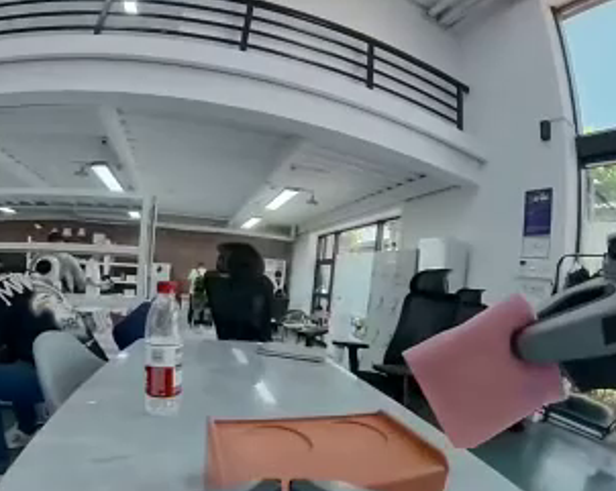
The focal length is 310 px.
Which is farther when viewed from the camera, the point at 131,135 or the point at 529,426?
the point at 131,135

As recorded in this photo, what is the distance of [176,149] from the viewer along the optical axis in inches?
145.65

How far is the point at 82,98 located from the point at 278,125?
5.343 ft

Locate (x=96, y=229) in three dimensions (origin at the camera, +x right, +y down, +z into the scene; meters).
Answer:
(-3.515, -0.444, 4.650)

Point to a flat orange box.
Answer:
(327, 451)

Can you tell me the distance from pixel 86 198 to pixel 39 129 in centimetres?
163.6

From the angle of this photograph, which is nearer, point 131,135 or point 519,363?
point 519,363

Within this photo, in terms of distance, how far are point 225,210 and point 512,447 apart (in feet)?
16.436

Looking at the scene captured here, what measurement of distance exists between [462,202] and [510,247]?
870 millimetres

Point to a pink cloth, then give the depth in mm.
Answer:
[482, 369], 201 mm

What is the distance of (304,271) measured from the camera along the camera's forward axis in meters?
5.479

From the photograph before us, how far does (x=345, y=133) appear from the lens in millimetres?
2807

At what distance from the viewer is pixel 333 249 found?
5563mm

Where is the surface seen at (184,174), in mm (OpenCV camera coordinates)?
(-1752, -1093, 4388)

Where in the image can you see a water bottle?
(164, 353)

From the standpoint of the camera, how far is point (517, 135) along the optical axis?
3014 mm

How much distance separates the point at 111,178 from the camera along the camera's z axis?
3651 mm

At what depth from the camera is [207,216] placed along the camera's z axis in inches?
203.24

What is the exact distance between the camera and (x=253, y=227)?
5548 millimetres

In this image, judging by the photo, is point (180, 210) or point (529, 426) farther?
point (180, 210)
